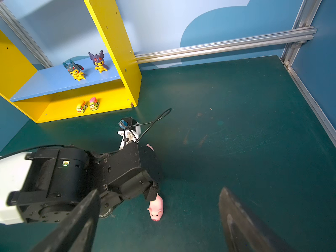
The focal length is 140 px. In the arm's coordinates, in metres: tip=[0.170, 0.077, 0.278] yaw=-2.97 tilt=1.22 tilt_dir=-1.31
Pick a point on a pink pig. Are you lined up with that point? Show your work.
Pink pig: pixel (156, 208)
Spot straight below the gripper: (188, 239)
Gap right in the image ≈ -0.062 m
Gap up in the image ≈ 0.049 m
Image right, in the arm's axes = (cos(yaw), sin(yaw)) = (cos(-2.97), sin(-2.97)) = (-0.985, -0.171)
Image up, in the arm's axes = (-sin(yaw), cos(yaw)) = (0.171, -0.985)
Move = gap right * image right + gap up * image up = -0.062 * (-0.985, -0.171) + 0.049 * (0.171, -0.985) = (0.069, -0.038) m
New position = tip + move = (0.170, 0.077) + (0.069, -0.038) = (0.239, 0.039) m
Length of the move = sqrt(0.069^2 + (-0.038)^2) = 0.079 m
Lined up (within 0.02 m)? 0.079 >= 0.02, so no
